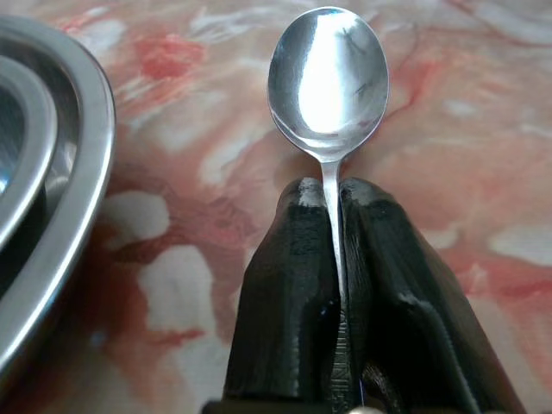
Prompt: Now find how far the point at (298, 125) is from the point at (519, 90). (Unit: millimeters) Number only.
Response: 103

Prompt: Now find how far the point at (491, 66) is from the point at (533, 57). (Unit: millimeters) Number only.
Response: 23

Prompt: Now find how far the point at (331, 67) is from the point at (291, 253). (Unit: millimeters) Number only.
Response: 80

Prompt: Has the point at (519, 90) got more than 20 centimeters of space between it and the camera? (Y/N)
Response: N

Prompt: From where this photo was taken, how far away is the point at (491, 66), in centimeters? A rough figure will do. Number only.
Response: 16

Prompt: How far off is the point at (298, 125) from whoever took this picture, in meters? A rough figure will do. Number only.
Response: 0.12

